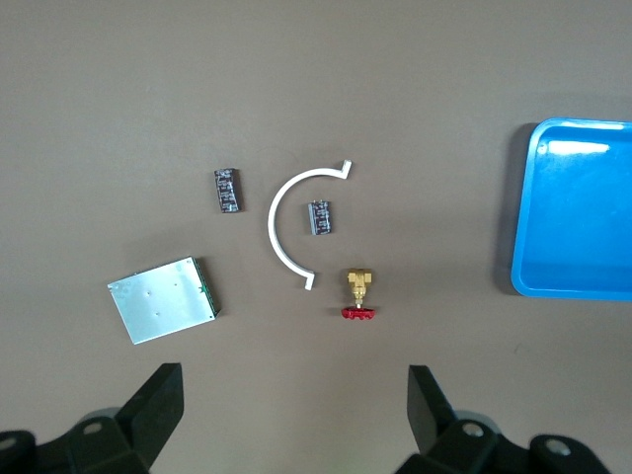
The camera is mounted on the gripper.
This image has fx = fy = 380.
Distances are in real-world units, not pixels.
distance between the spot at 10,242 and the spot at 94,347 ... 201 mm.
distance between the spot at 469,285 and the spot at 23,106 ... 713 mm.
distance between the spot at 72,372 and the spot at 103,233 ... 235 mm.
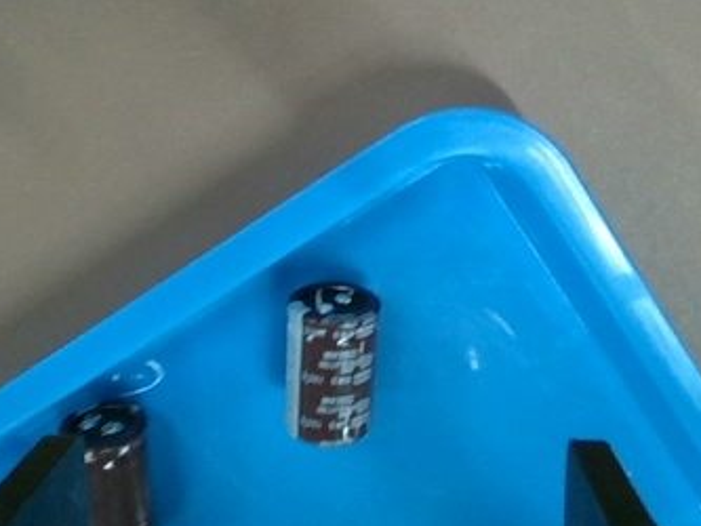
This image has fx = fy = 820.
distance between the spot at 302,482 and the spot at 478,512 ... 67 mm.
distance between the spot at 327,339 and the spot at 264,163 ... 61 mm.
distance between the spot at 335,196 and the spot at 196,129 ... 58 mm.
